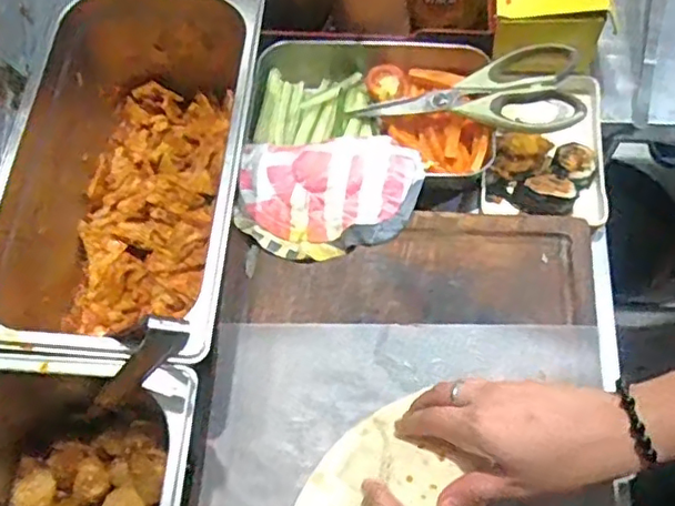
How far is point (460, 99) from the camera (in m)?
0.594
